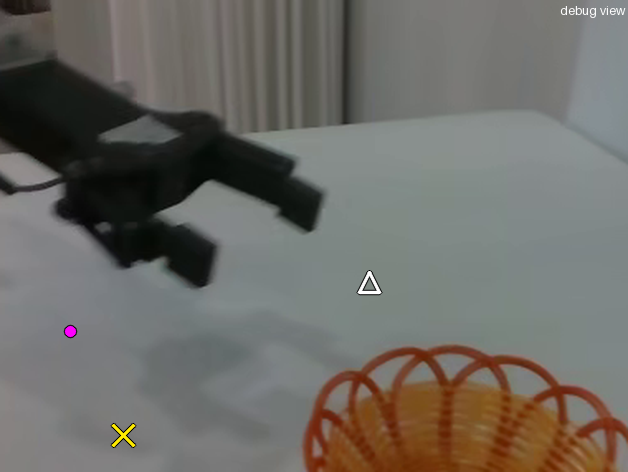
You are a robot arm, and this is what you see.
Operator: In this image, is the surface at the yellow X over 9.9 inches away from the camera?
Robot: yep
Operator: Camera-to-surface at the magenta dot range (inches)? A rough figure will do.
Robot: 21 inches
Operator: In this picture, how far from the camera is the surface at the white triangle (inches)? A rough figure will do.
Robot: 23 inches
